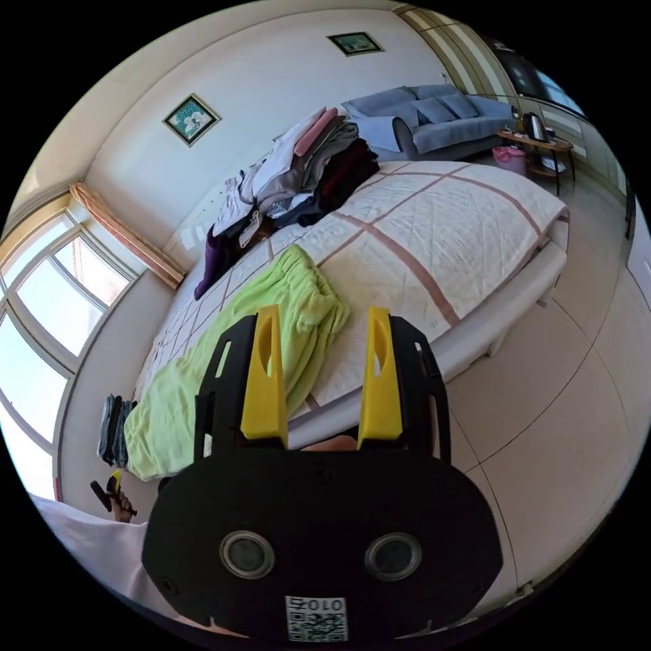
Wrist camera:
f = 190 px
3D distance between the surface at (x=409, y=232) and the surface at (x=180, y=196) - 107 inches
the surface at (x=180, y=196) distance from lens - 59 inches
viewer distance to the surface at (x=464, y=219) - 7 inches
range the surface at (x=464, y=219) to the surface at (x=468, y=472) - 35 inches
